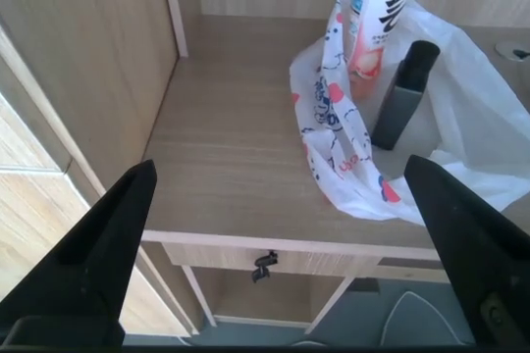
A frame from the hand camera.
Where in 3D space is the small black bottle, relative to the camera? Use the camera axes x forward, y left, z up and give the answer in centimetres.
(35.4, -16.5, 10.3)
